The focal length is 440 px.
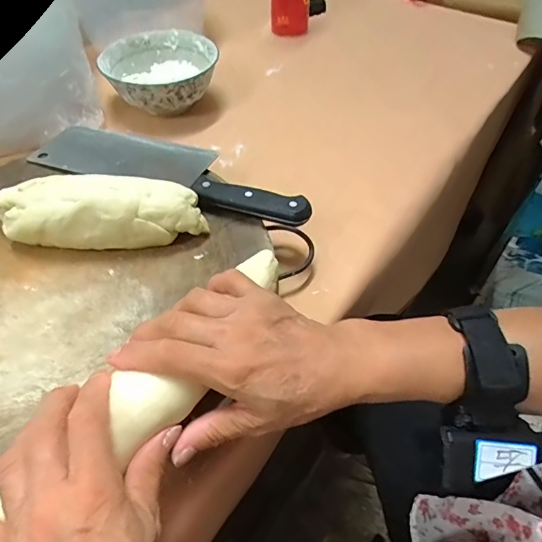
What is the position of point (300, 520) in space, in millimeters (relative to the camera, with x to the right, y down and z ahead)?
(61, 509, 896)

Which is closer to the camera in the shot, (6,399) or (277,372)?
(277,372)

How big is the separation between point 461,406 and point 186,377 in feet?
0.556

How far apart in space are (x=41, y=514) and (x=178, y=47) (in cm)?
58.3

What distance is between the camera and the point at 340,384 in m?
0.259

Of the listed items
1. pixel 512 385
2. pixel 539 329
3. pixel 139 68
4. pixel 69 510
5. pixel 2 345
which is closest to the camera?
pixel 69 510

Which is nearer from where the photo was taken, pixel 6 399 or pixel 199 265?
pixel 6 399

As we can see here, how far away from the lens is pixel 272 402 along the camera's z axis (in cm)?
25.1

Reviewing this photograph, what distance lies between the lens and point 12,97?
0.476 metres

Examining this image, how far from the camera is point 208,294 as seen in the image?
285 millimetres

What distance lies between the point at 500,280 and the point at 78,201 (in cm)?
94.4

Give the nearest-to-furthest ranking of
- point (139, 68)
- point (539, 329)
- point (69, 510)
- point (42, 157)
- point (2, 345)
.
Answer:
point (69, 510) → point (539, 329) → point (2, 345) → point (42, 157) → point (139, 68)

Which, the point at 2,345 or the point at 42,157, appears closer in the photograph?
the point at 2,345

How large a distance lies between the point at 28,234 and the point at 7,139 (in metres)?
0.214

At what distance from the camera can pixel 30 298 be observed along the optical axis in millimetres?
336

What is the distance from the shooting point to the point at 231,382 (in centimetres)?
24.7

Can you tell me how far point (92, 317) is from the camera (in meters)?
0.324

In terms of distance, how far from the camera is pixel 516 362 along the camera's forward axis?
0.831 ft

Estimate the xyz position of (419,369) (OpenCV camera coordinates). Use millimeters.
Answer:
(88, 58, 259)

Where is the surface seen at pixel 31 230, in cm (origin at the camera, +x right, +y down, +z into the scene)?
(-18.7, -3.1, 34.3)

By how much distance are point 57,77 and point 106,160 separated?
6.12 inches

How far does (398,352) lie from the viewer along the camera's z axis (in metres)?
0.263
